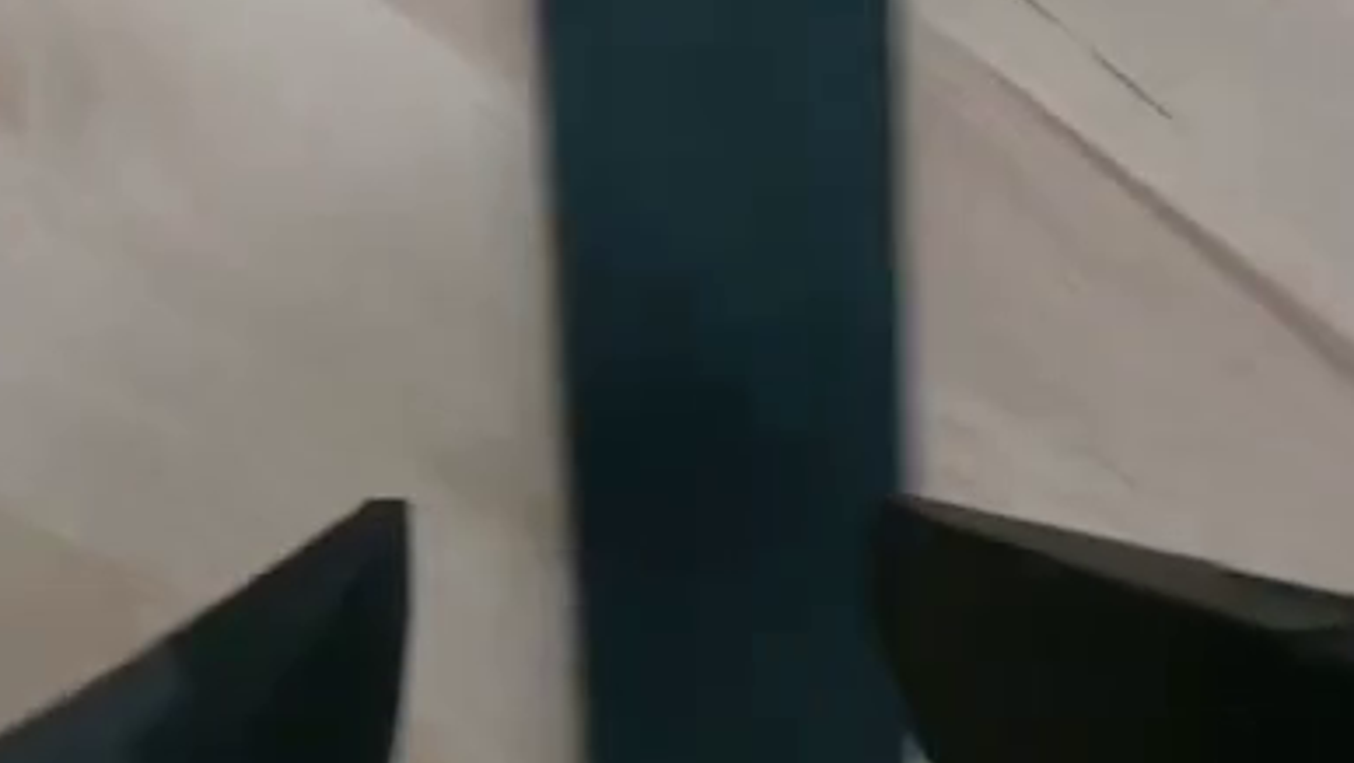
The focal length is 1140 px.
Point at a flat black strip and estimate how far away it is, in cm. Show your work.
Location: (704, 127)
Edge pixels: (566, 343), (894, 334)
Apparent size = sqrt((894 - 566)^2 + (343 - 334)^2) = 328 px
Real size ≈ 5.0 cm
Depth = focal length * real size / apparent size = 1140 * 5.0 / 328 = 17.4 cm
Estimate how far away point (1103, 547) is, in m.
0.08
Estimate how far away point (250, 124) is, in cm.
15.8
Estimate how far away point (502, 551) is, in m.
0.17
